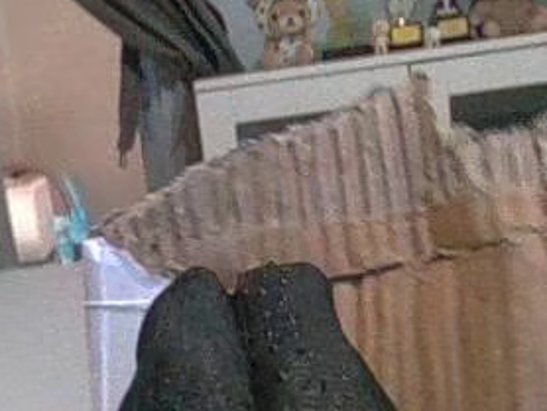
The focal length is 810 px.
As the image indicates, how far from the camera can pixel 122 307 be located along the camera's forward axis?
0.121 metres

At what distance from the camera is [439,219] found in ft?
0.395

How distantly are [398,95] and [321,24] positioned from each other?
1.387 m

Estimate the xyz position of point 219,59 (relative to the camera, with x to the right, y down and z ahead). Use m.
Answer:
(-0.103, -0.266, 1.494)

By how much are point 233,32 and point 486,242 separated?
4.688 ft

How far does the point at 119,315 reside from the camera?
120 mm

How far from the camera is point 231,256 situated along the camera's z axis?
0.123 meters

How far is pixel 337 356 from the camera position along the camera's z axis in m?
0.086

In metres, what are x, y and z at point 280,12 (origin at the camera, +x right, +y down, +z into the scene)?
(0.008, -0.334, 1.428)

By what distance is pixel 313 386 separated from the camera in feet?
0.246

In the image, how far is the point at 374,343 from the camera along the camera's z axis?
0.119 metres

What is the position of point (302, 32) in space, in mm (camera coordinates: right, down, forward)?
(45, -302, 1443)

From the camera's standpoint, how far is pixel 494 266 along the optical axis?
116mm

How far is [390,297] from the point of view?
0.396ft

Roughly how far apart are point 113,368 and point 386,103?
5.8cm
